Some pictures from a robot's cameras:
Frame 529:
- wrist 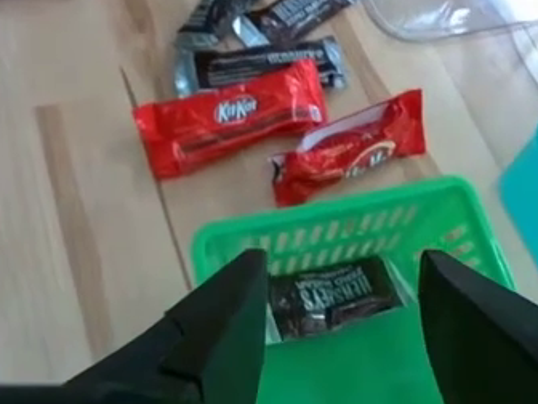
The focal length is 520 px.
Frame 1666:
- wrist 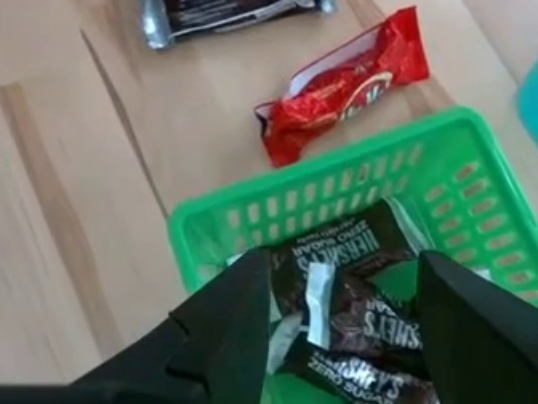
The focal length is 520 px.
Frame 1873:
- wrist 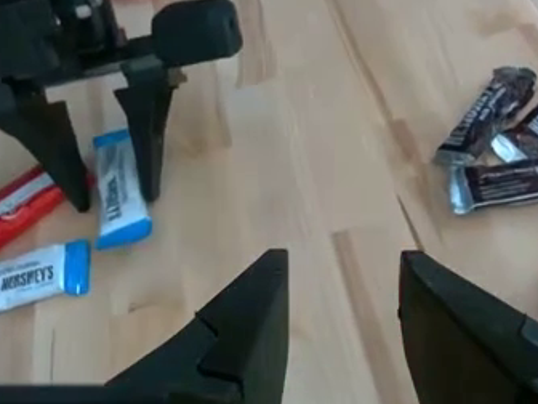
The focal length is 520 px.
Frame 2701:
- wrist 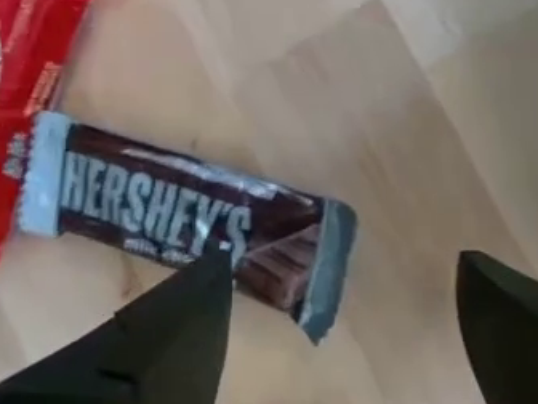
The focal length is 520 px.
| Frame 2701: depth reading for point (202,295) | 3.4in |
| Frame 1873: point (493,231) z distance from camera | 10.8in |
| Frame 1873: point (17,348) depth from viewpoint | 12.0in |
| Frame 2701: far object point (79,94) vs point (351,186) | Point (79,94) |
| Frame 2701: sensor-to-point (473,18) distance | 4.2in |
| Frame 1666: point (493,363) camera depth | 2.8in |
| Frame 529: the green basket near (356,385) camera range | 8.8in |
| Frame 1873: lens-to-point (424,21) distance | 14.2in |
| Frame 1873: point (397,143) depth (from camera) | 12.5in |
